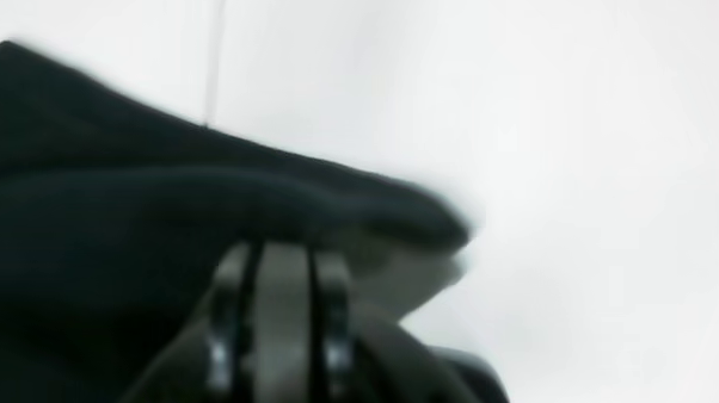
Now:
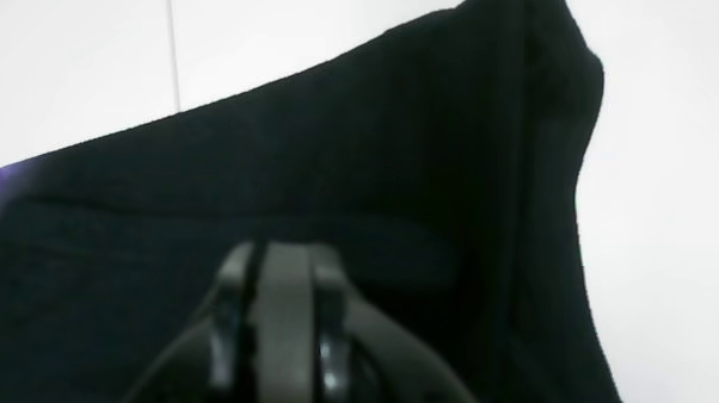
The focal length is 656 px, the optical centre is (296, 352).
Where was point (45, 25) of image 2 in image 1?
[62, 22]
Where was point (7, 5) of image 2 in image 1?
out of view
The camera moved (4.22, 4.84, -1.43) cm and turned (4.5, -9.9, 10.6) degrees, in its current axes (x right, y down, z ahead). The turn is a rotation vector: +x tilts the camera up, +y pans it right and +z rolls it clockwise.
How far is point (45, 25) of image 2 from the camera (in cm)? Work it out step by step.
Match in image 1: (62, 22)
Lens distortion: small
With the camera's turn undone = (62, 22) rotated by (-4.5, 9.9, -10.6) degrees = (142, 133)
Parallax in y = 133 − 25 = 108 px
Pixels from centre = 133 − 352 = -219 px
Depth = (focal length × move down − pixels from centre × move ahead) ÷ parallax = (656 × 4.84 − (-219) × (-1.43)) ÷ 108 = (3175.04 − 313.17) ÷ 108 = 2861.87 ÷ 108 = 26.5 cm
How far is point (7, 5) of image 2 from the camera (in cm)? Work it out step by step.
Match in image 1: out of view, so can't triangulate
Depth by eye ≈ 26.9 cm
